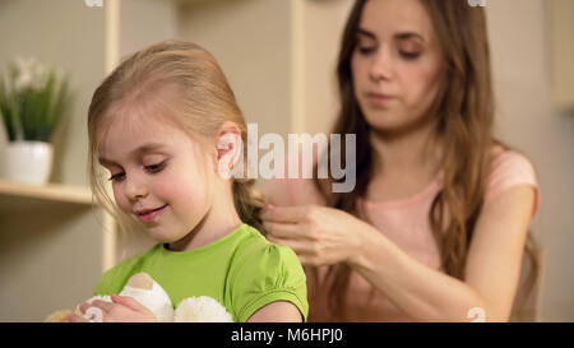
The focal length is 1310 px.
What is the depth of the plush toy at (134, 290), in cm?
135.7
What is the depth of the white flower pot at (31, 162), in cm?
173.6
